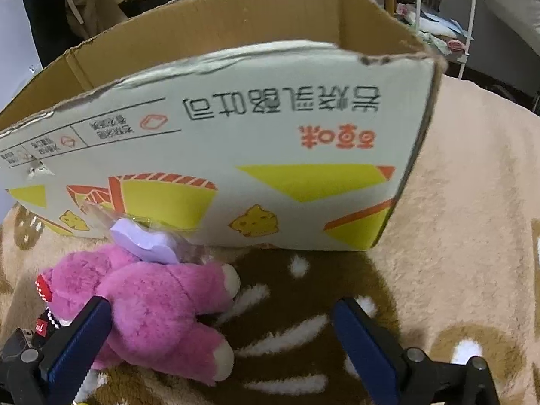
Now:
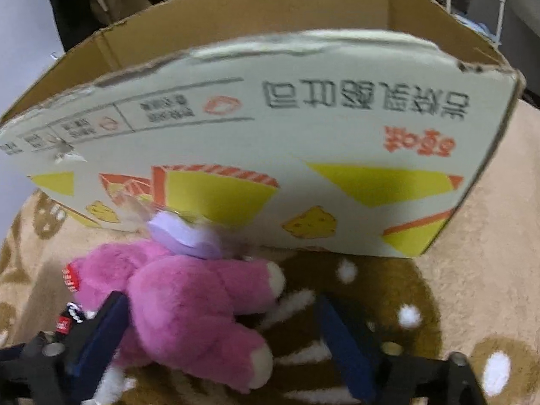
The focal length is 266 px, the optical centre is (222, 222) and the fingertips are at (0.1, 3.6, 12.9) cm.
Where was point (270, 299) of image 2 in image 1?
[227, 300]
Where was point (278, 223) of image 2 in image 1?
[225, 224]
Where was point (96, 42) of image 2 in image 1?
[66, 60]
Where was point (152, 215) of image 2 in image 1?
[114, 222]
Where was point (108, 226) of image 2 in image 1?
[80, 234]
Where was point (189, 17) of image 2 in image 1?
[151, 34]
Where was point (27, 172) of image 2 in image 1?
[5, 185]
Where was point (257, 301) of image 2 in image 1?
[215, 302]
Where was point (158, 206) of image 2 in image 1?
[118, 213]
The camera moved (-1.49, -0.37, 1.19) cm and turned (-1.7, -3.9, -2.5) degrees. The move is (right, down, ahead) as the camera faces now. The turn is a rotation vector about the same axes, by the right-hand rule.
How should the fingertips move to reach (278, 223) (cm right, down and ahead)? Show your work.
Match in image 1: (225, 224)
Lens distortion: small
Corrected for the turn = (225, 224) rotated by (1.7, 3.9, 2.5) degrees = (243, 217)
Parallax in x = 243 - 278 = -35 px
Pixels from centre = 243 - 222 = 21 px
Depth = (focal length × move right - pixels from centre × move ahead) / parallax = (266 × (-1.49) - 21 × 1.19) / (-35) = (-396.34 - 24.99) / (-35) = -421.33 / (-35) = 12.0 cm
Right of the camera = (x - centre x) × depth / focal length = (278 - 222) × 12.0 / 266 = 2.5 cm
Down from the camera = (y - centre y) × depth / focal length = (223 - 222) × 12.0 / 266 = 0.0 cm
Offset = (right, down, depth) - fingertips = (2.5, 0.0, 12.0) - (0.1, 3.6, 12.9) = (2.4, -3.6, -0.9) cm
Would the fingertips close on that exact spot? no
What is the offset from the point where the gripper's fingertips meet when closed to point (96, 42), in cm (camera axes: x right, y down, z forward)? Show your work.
Match in image 1: (66, 60)
Lens distortion: too large to triangulate
Depth ≈ 17.4 cm
Right of the camera ≈ -11.1 cm
Down from the camera ≈ -15.9 cm
Offset = (right, down, depth) - fingertips = (-11.1, -15.9, 17.4) - (0.1, 3.6, 12.9) = (-11.2, -19.5, 4.5) cm
Would the fingertips close on that exact spot? no
